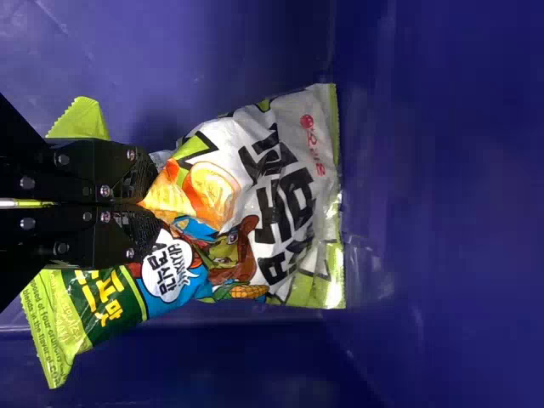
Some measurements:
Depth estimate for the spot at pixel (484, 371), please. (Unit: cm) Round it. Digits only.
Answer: 13
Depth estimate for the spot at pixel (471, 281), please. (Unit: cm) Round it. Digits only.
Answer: 14
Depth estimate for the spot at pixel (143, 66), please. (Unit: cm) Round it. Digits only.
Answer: 26
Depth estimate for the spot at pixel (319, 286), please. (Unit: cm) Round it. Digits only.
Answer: 25
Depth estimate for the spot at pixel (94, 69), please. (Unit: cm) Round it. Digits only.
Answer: 25
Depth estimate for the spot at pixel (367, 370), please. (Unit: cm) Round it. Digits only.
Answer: 21
